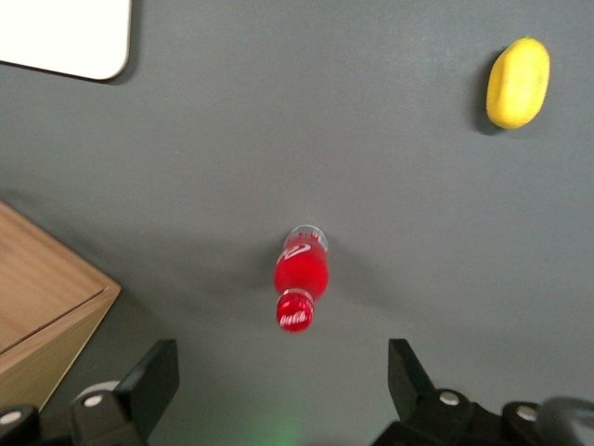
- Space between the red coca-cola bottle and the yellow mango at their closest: 21.3 centimetres
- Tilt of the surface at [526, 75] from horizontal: 11 degrees
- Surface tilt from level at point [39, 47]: 1 degree
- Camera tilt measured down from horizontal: 76 degrees
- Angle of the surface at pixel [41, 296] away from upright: 0 degrees
